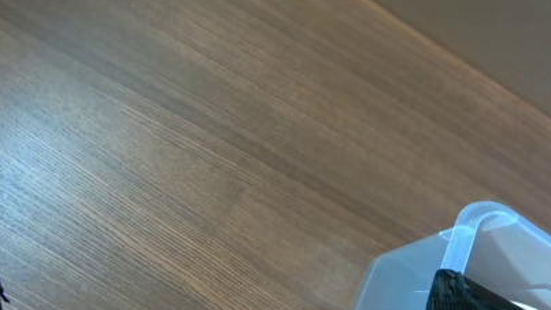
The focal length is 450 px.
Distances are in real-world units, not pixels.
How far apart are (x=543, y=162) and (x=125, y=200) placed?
17.40 inches

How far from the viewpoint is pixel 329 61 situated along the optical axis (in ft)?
1.554

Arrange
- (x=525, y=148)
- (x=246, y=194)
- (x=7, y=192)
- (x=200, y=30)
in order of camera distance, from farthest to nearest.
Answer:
(x=525, y=148) → (x=200, y=30) → (x=246, y=194) → (x=7, y=192)

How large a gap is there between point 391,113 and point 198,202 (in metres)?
0.224

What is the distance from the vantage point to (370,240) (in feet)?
1.390

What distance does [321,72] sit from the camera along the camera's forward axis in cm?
46.6

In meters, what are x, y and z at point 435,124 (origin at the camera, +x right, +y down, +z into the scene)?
(0.165, -0.033, 0.489)

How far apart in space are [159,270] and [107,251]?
45 millimetres

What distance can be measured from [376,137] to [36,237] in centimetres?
32.6

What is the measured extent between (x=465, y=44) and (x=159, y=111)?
1.132 ft

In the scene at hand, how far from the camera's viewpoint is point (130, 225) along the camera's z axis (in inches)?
14.12

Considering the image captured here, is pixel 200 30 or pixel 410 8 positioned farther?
pixel 410 8

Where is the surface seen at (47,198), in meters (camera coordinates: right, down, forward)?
(-0.186, 0.035, 0.343)

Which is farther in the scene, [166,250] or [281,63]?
[281,63]

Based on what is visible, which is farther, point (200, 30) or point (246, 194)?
point (200, 30)

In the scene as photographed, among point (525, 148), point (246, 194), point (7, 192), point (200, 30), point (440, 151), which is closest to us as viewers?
point (7, 192)

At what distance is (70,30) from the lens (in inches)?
15.48

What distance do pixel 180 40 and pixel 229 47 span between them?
1.96 inches

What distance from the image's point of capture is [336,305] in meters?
0.395

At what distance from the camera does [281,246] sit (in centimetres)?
39.5

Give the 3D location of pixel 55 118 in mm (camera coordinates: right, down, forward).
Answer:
(-191, -31, 364)

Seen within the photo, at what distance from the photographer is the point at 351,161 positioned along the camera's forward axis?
0.444 metres

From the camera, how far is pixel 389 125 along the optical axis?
471mm
